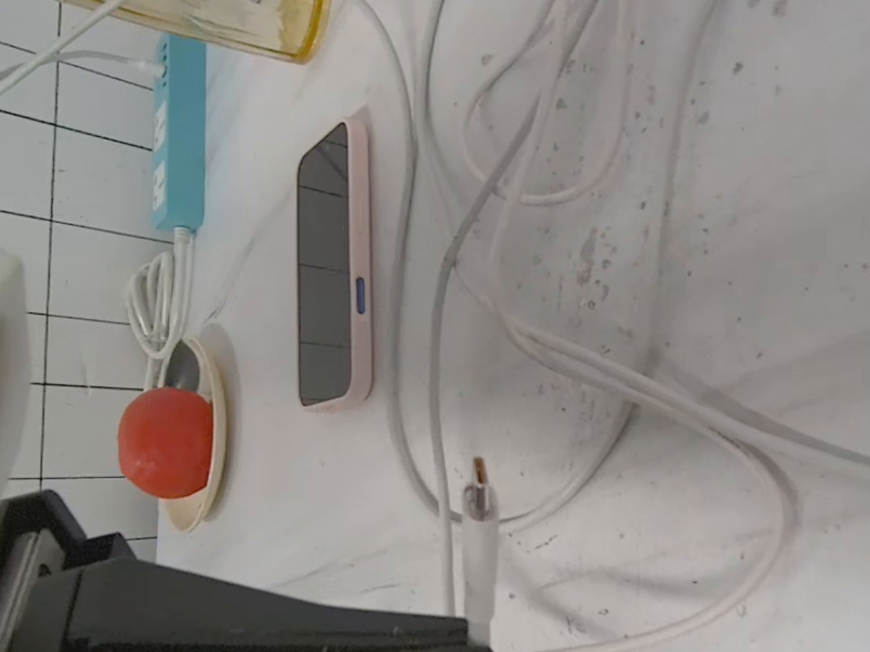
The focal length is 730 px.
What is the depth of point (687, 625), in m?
0.229
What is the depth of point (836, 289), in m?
0.203
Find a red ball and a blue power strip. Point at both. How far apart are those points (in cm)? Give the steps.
Red ball: at (163, 431), depth: about 54.2 cm
Blue power strip: at (178, 93), depth: about 63.2 cm
Offset across the image: about 27.6 cm
Depth offset = 63.2 - 54.2 = 9.0 cm
Total distance = sqrt(offset across the image^2 + depth offset^2) = sqrt(27.6^2 + 9.0^2) = 29.0 cm
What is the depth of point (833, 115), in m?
0.205
